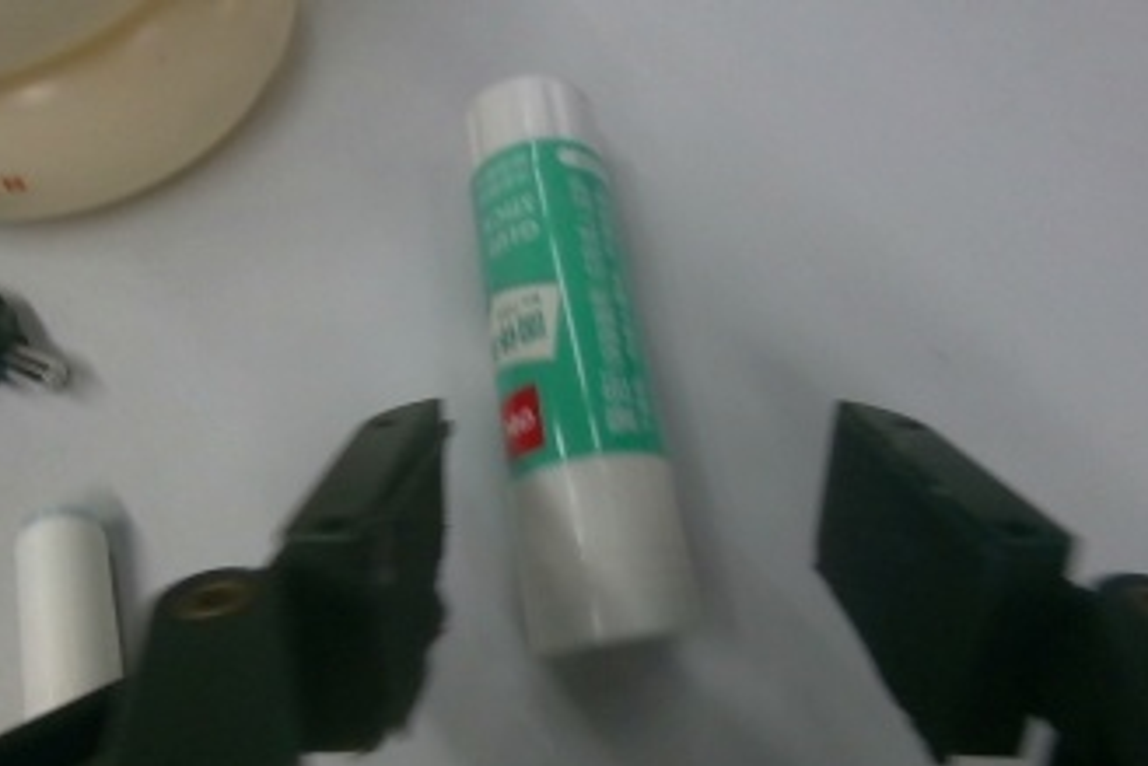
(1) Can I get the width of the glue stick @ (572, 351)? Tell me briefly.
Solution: Something like 2.4 cm.
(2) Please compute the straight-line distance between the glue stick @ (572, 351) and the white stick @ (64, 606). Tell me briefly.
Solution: Close to 8.8 cm.
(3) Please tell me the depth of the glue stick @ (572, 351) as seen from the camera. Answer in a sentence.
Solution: It's roughly 11.5 cm from the lens.
